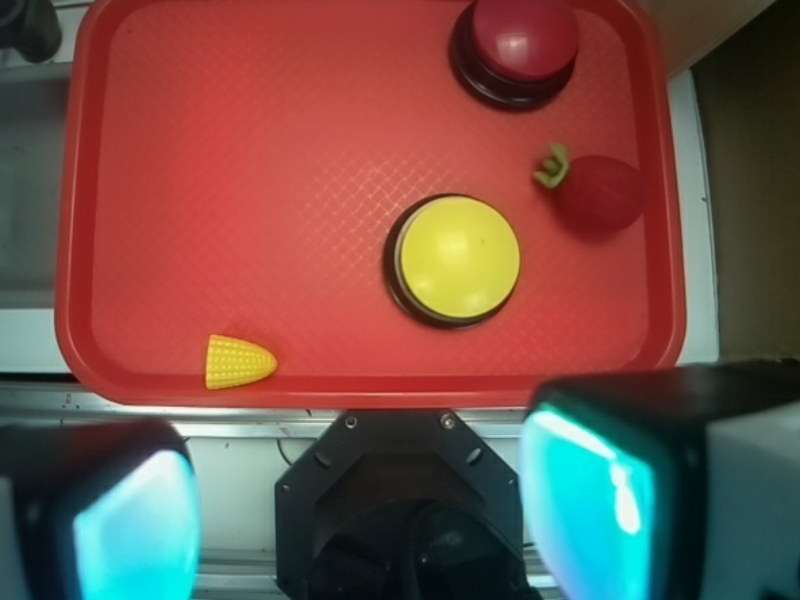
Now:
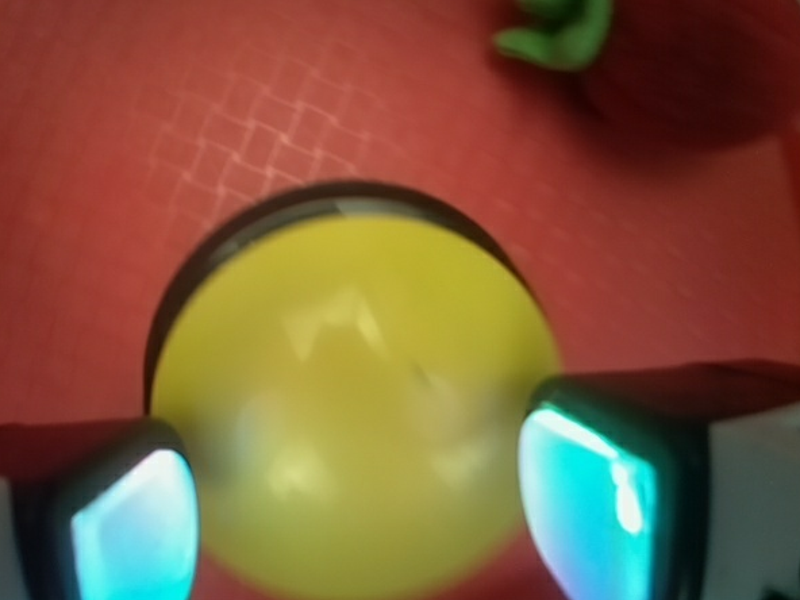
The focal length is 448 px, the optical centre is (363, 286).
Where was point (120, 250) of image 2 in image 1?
[392, 196]
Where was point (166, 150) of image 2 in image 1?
[418, 172]
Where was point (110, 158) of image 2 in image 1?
[400, 168]
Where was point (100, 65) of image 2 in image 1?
[407, 139]
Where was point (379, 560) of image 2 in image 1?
[451, 298]
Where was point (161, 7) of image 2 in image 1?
[432, 129]
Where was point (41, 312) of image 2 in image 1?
[359, 206]
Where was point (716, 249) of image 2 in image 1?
[602, 275]
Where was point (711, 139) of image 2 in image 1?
[590, 221]
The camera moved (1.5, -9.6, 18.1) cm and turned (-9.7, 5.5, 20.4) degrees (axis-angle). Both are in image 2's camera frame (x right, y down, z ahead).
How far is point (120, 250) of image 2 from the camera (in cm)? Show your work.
In image 1: (392, 196)
Lens distortion: small
Without the rotation = (392, 196) rotated by (9.7, -5.5, -20.4) degrees = (301, 118)
Shift in x = 301 − 120 = 181 px
Pixels from centre = 301 − 363 = -62 px
Depth = (focal length × move right − pixels from centre × move ahead) / shift = (448 × 1.5 − (-62) × 18.1) / 181 = (672 − (-1122.2)) / 181 = 1794.2 / 181 = 9.9 cm
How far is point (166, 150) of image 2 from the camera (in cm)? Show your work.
In image 1: (418, 172)
Lens distortion: small
Without the rotation = (418, 172) rotated by (9.7, -5.5, -20.4) degrees = (318, 83)
Shift in x = 318 − 166 = 152 px
Pixels from centre = 318 − 363 = -45 px
Depth = (focal length × move right − pixels from centre × move ahead) / shift = (448 × 1.5 − (-45) × 18.1) / 152 = (672 − (-814.5)) / 152 = 1486.5 / 152 = 9.8 cm
